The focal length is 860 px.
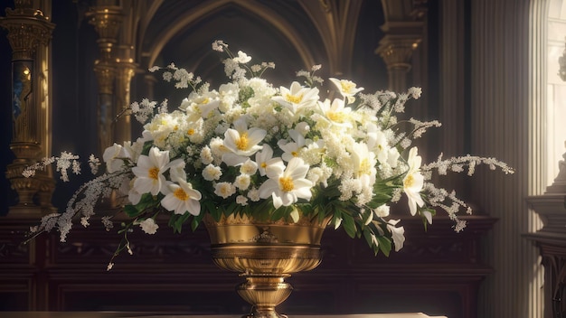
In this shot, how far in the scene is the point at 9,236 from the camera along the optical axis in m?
6.11

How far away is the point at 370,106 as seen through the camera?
2.57 metres

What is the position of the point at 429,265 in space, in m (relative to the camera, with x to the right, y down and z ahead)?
(1.02, 0.74, 6.04)

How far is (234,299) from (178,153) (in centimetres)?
387

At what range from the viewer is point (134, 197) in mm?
2295

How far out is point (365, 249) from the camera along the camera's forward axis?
607cm

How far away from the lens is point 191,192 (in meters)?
2.16

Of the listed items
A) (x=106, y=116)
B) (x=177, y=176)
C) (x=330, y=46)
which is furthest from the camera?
(x=330, y=46)

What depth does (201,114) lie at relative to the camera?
7.66 feet

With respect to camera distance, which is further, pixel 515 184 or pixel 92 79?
pixel 92 79

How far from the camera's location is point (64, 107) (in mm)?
10305

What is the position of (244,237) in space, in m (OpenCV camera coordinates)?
(-0.10, 0.20, 2.25)

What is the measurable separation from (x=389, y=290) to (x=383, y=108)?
12.1 feet

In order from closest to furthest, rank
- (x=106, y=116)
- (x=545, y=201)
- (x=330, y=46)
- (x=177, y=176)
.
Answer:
(x=177, y=176) → (x=545, y=201) → (x=106, y=116) → (x=330, y=46)

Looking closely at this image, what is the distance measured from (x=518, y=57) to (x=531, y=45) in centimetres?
17

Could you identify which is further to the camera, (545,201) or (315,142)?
(545,201)

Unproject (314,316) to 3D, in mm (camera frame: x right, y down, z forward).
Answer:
(106, 535, 2920)

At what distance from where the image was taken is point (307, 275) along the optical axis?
5.96 metres

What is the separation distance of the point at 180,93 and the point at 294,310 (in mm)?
14271

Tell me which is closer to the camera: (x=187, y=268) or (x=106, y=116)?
(x=187, y=268)

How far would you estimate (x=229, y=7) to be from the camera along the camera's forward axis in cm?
1702

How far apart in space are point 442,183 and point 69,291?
130 inches

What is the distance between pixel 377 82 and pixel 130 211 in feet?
32.5
